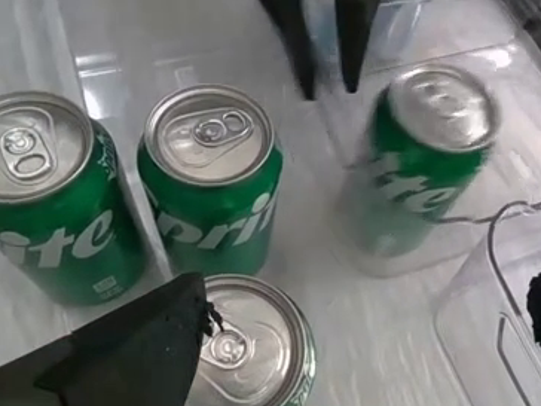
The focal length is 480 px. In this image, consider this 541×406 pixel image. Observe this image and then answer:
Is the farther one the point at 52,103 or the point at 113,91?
the point at 113,91

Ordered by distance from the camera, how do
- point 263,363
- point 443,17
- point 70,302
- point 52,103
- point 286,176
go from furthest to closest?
point 443,17
point 286,176
point 70,302
point 52,103
point 263,363

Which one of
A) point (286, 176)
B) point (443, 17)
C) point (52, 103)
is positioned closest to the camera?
point (52, 103)

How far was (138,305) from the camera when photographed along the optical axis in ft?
0.297

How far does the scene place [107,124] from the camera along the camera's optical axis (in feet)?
1.219

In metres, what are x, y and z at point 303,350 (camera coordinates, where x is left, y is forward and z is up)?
(-0.013, 0.177, -0.054)

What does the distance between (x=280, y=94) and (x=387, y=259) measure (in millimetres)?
161

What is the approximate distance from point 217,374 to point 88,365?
0.346 feet

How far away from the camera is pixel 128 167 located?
354 mm

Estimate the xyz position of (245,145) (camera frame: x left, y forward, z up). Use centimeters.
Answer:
(1.0, 21.8, 2.6)

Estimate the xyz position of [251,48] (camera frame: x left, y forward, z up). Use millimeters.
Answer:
(15, 421, 133)

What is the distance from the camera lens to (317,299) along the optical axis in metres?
0.315

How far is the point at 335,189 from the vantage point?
1.170ft

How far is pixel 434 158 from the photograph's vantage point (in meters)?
0.226

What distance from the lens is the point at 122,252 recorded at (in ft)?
0.852

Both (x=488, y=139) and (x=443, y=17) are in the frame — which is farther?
(x=443, y=17)

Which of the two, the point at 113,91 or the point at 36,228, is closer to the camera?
the point at 36,228

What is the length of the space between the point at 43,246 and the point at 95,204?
28 millimetres

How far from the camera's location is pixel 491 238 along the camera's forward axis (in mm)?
345

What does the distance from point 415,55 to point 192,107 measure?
27.8 centimetres

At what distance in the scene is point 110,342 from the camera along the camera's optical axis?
75 millimetres

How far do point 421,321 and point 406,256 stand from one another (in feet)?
0.153

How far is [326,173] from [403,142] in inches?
5.28
